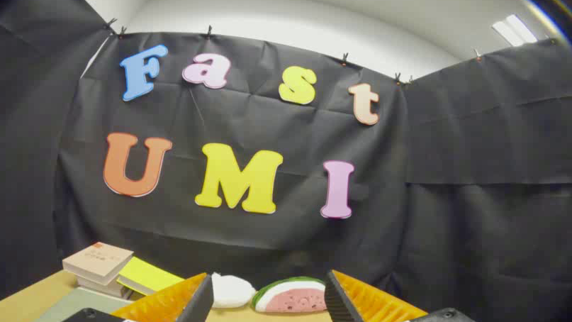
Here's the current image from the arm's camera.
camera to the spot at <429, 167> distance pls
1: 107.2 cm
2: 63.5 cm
1: 107.2 cm
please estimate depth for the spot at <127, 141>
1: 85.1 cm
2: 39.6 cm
1: 85.1 cm
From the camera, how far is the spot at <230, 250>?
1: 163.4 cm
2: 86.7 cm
2: 86.7 cm
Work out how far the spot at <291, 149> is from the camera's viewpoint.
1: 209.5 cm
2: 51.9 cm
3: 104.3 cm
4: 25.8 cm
3: 104.3 cm
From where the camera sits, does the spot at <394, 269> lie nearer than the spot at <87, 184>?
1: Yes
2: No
2: No
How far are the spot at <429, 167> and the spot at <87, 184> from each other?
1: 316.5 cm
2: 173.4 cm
2: 173.4 cm
